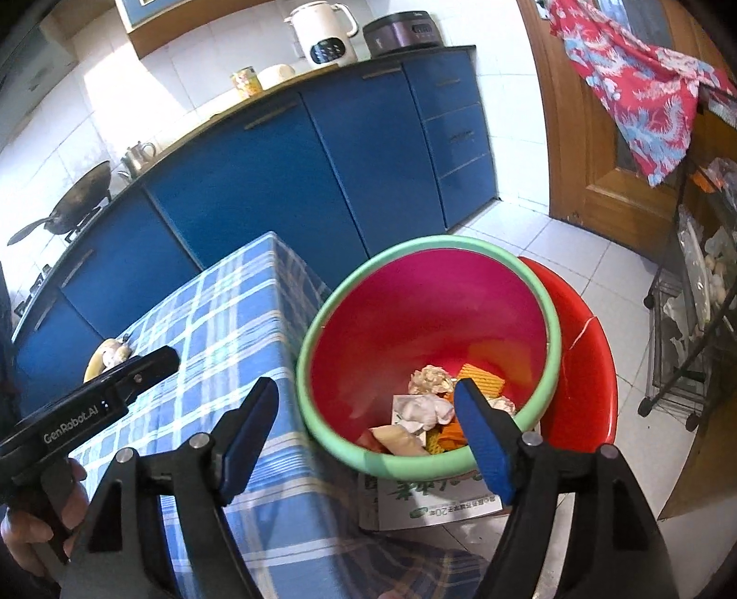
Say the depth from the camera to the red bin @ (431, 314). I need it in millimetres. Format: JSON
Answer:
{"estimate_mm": 381}
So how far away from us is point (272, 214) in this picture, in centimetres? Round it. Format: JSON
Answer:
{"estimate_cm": 74}
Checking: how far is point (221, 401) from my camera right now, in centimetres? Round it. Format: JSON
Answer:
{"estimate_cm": 24}
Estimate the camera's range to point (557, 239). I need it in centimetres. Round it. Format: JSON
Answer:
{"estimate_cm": 97}
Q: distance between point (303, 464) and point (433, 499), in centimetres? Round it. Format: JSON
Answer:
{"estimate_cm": 27}
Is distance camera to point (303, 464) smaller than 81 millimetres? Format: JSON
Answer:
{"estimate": false}
